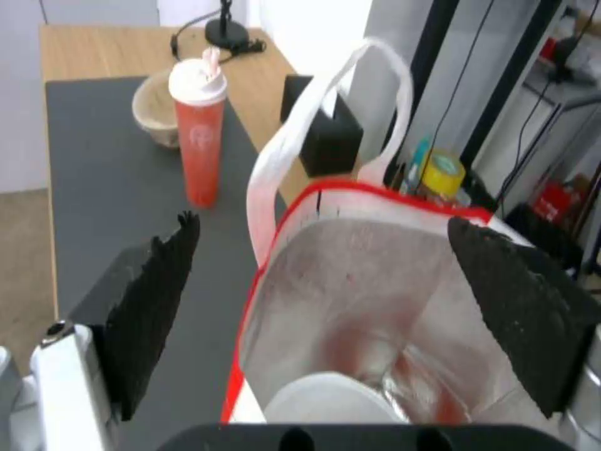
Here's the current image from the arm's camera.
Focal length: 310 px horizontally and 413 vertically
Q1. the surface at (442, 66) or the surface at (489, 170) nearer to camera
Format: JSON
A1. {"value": "surface at (442, 66)"}

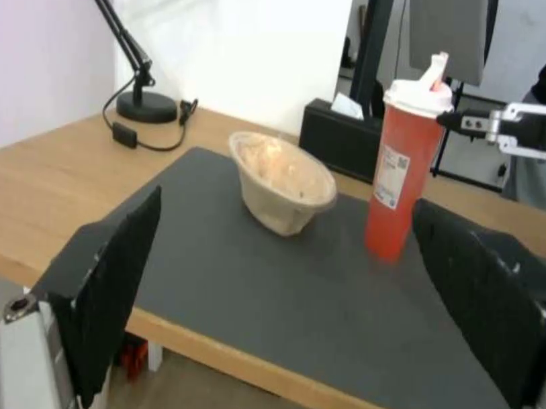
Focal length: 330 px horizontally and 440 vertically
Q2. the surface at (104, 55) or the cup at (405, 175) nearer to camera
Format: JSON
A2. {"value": "cup at (405, 175)"}

